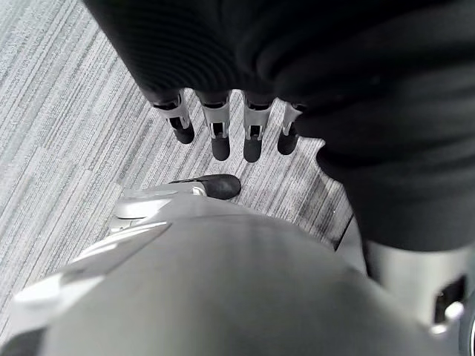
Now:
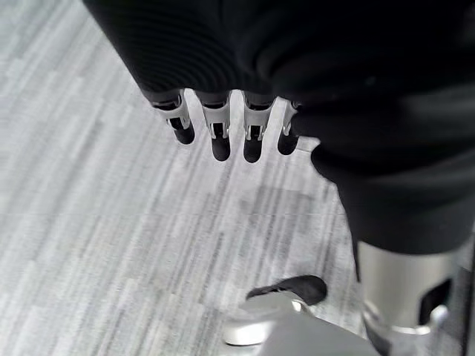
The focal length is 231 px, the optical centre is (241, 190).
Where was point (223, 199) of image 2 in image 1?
hidden
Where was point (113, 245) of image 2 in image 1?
[22, 110]
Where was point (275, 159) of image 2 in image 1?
hidden
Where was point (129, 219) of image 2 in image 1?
[42, 84]
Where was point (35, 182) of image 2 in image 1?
out of view
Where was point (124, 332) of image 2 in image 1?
[32, 198]
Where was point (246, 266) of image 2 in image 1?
[170, 158]
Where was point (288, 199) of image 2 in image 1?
hidden
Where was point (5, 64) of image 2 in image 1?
out of view
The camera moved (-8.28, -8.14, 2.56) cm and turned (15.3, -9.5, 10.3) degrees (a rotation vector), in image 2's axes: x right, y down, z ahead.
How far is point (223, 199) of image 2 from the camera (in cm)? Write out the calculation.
In image 1: hidden, so can't triangulate
Estimated depth ≈ 57.1 cm
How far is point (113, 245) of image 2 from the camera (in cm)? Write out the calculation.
In image 1: (22, 110)
Lens distortion: small
Without the rotation = (22, 110) rotated by (-15.3, 9.5, -10.3) degrees = (87, 211)
Disparity in y = 211 − 245 = -34 px
Pixels from centre = 211 − 190 = 21 px
Depth = (focal length × move down − pixels from centre × move ahead) ÷ disparity = (231 × (-8.14) − 21 × 2.56) ÷ (-34) = (-1880.34 − 53.76) ÷ (-34) = -1934.1 ÷ (-34) = 56.9 cm
